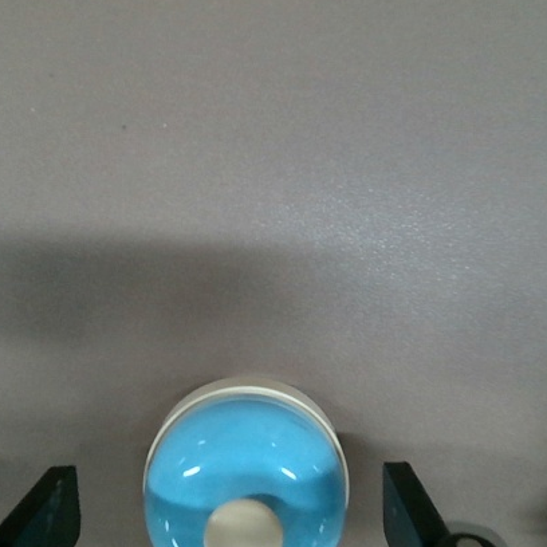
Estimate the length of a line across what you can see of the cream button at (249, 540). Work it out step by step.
Actual size ≈ 2.0 cm
Endpoints: (204, 540), (282, 540)
Size in the image = 282 - 204 = 78 px
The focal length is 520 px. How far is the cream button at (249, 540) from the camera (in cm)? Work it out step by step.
Distance = focal length * actual size / size in the image = 520 * 2.0 / 78 = 13.3 cm
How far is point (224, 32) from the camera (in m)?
0.164
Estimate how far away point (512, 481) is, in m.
0.171
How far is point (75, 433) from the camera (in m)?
0.168
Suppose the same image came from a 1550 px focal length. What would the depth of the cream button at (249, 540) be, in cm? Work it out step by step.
Distance = focal length * actual size / size in the image = 1550 * 2.0 / 78 = 39.7 cm
